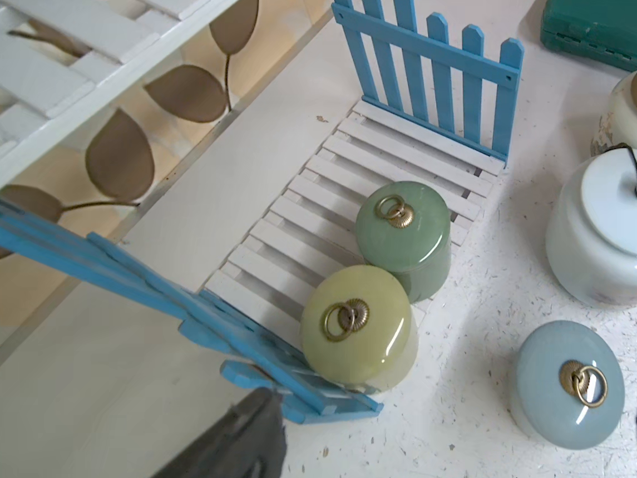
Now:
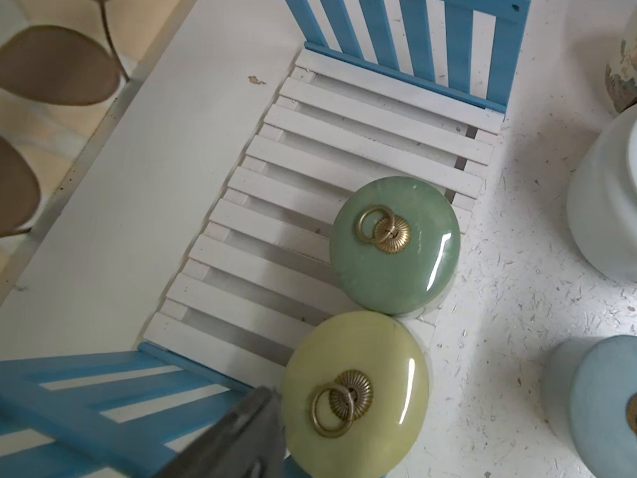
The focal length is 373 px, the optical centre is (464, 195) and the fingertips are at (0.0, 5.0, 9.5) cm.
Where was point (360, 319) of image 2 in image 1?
[369, 269]
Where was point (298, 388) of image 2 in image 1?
[317, 306]
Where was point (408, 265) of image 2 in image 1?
[408, 237]
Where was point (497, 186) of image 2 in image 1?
[492, 216]
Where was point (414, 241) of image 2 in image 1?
[416, 222]
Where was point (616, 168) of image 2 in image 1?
[572, 196]
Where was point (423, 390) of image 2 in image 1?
[407, 337]
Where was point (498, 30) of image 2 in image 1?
[498, 95]
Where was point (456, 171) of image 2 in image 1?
[461, 198]
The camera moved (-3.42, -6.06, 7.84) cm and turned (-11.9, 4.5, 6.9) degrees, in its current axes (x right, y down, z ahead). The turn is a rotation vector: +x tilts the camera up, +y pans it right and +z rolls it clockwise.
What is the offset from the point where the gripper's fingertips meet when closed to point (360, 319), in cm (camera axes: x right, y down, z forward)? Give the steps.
Same point in image 1: (369, 269)
Lens distortion: small
Without the rotation = (369, 269) rotated by (11.9, -4.5, -6.9) degrees = (345, 204)
Disparity in y = 204 - 319 = -115 px
Pixels from centre = 204 - 195 = 9 px
Depth = (focal length × move down - pixels from centre × move ahead) / disparity = (373 × (-6.06) - 9 × 7.84) / (-115) = (-2260.38 - 70.56) / (-115) = -2330.94 / (-115) = 20.3 cm
Right of the camera ≈ -5.7 cm
Down from the camera ≈ 6.3 cm
Offset = (right, down, depth) - fingertips = (-5.7, 6.3, 20.3) - (0.0, 5.0, 9.5) = (-5.7, 1.3, 10.8) cm
Between the fingers? no
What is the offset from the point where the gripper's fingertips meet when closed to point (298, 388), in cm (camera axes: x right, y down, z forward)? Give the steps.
Same point in image 1: (317, 306)
Lens distortion: small
Without the rotation = (317, 306) rotated by (11.9, -4.5, -6.9) degrees = (299, 246)
Disparity in y = 246 - 388 = -142 px
Pixels from centre = 246 - 195 = 51 px
Depth = (focal length × move down - pixels from centre × move ahead) / disparity = (373 × (-6.06) - 51 × 7.84) / (-142) = (-2260.38 - 399.84) / (-142) = -2660.22 / (-142) = 18.7 cm
Right of the camera ≈ -8.3 cm
Down from the camera ≈ 9.1 cm
Offset = (right, down, depth) - fingertips = (-8.3, 9.1, 18.7) - (0.0, 5.0, 9.5) = (-8.3, 4.1, 9.2) cm
Between the fingers? no
